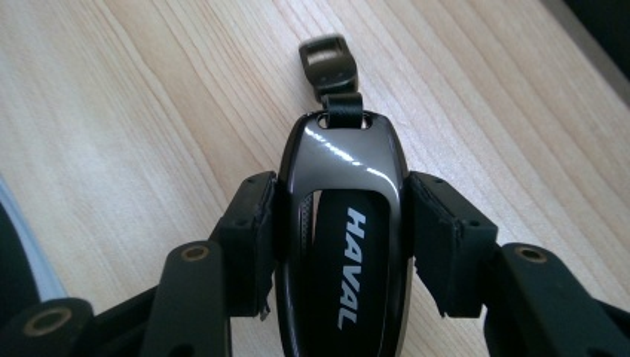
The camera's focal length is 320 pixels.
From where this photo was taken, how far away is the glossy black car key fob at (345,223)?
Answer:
3.3 inches
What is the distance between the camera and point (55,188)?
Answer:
6.1 inches
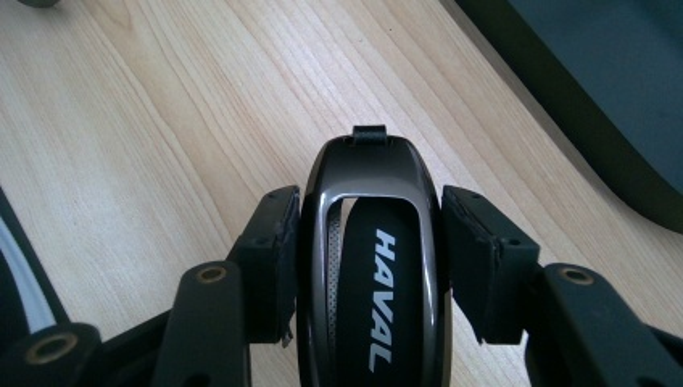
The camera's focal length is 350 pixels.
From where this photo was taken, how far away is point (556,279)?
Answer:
2.4 inches
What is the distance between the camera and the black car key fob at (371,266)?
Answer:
3.2 inches
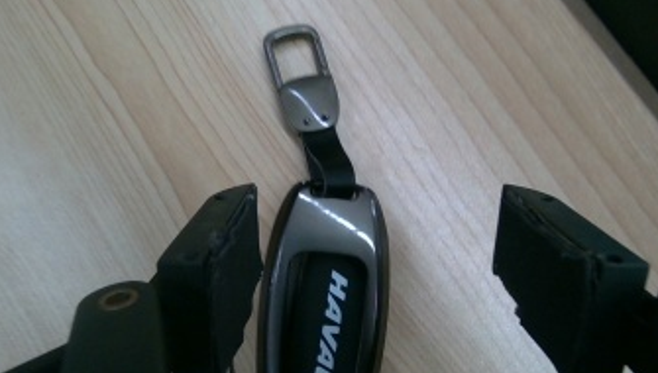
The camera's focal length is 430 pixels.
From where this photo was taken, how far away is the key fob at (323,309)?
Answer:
5.5 inches
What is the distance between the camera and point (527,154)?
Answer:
6.3 inches
